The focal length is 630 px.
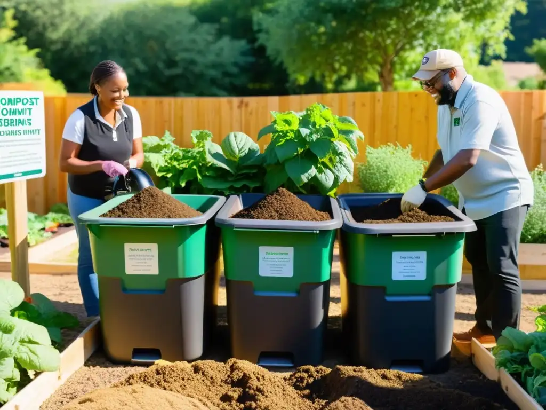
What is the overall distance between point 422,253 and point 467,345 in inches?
34.7

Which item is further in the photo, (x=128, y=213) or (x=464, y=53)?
(x=464, y=53)

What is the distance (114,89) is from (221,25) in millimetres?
32933

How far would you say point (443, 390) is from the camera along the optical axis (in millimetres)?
3307

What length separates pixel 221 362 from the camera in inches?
161

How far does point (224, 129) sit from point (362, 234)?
5563 millimetres

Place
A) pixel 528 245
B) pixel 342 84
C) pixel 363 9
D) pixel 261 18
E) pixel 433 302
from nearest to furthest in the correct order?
pixel 433 302 < pixel 528 245 < pixel 363 9 < pixel 261 18 < pixel 342 84

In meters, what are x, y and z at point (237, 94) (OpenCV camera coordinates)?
(-1.83, -5.64, 32.31)

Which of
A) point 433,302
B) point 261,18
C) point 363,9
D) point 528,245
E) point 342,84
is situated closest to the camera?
point 433,302

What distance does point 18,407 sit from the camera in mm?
3213

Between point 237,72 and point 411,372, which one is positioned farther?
point 237,72

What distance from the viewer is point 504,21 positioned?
19656 mm

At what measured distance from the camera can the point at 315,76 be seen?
2206 centimetres

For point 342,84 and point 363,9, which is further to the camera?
point 342,84

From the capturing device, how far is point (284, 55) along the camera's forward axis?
21.8m

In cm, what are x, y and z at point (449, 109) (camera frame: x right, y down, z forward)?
(113, -61, 405)

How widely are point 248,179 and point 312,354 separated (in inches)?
71.5

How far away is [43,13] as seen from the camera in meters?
31.3

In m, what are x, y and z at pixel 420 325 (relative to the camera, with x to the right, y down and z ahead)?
(0.90, 0.73, 3.85)

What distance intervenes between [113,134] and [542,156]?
5.96m

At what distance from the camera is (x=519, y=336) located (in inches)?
136

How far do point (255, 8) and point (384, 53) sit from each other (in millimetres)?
14401

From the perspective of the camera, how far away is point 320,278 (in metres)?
3.83
